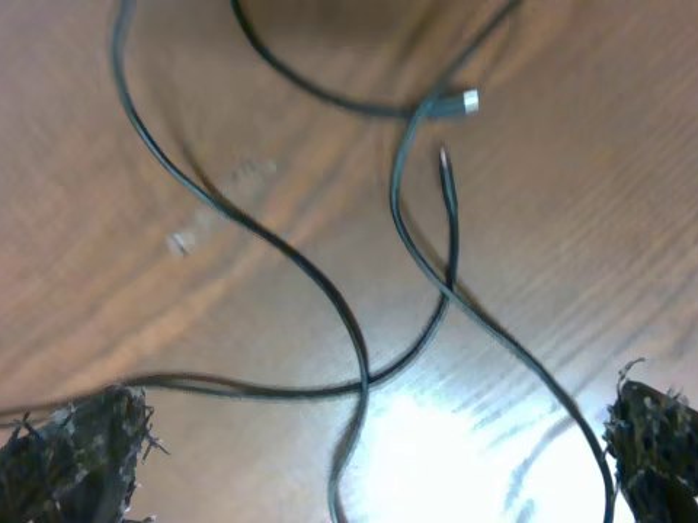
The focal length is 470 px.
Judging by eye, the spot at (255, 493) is 0.299m from the camera.
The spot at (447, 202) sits 0.256m from the camera.
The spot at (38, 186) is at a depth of 0.291m.
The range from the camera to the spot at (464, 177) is 0.254m.
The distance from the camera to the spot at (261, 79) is 0.262m.
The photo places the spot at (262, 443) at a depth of 0.293m.
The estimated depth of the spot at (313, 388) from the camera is 0.284m.
